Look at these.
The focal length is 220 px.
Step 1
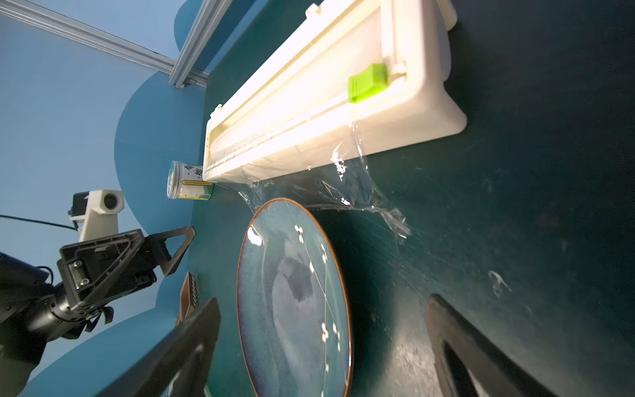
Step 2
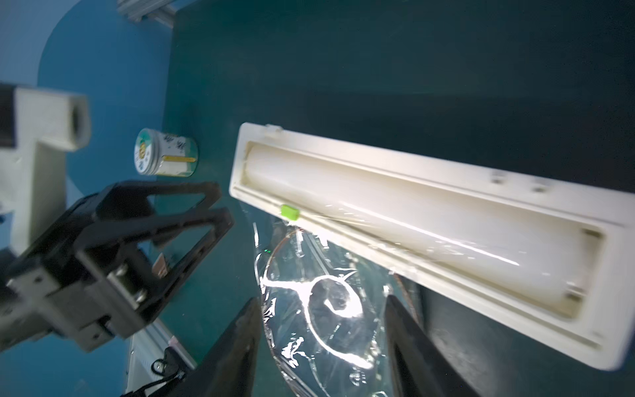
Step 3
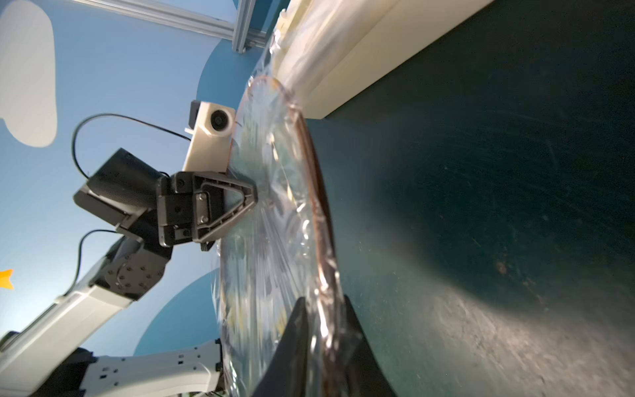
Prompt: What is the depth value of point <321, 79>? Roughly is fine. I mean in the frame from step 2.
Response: The distance from the camera to point <321, 79> comes out to 32 centimetres.

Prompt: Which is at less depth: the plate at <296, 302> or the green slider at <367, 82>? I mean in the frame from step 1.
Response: Of the plate at <296, 302> and the green slider at <367, 82>, nearest the camera position is the green slider.

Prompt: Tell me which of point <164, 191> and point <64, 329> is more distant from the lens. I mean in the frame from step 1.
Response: Measured from the camera, the farther of point <164, 191> and point <64, 329> is point <164, 191>.

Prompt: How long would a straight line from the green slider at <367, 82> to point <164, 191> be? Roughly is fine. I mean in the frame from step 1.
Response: In the real scene, the green slider at <367, 82> and point <164, 191> are separated by 76 centimetres, point to point.

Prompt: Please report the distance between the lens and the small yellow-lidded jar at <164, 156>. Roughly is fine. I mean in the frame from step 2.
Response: The camera sees the small yellow-lidded jar at <164, 156> at a depth of 44 centimetres.

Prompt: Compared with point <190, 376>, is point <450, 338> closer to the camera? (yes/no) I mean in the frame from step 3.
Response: Yes.

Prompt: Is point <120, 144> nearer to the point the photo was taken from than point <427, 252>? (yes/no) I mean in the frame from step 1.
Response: No.

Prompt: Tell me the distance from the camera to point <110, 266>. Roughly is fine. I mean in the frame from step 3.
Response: The estimated depth of point <110, 266> from the camera is 26 centimetres.

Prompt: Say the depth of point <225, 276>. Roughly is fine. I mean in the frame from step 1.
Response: Point <225, 276> appears at a camera distance of 43 centimetres.

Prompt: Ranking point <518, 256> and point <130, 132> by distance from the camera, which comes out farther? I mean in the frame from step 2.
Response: Measured from the camera, the farther of point <518, 256> and point <130, 132> is point <130, 132>.

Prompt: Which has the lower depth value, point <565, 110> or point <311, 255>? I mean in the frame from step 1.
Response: Between point <565, 110> and point <311, 255>, the lens is nearest to point <565, 110>.

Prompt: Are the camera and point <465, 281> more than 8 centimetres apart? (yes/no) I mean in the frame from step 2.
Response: Yes.

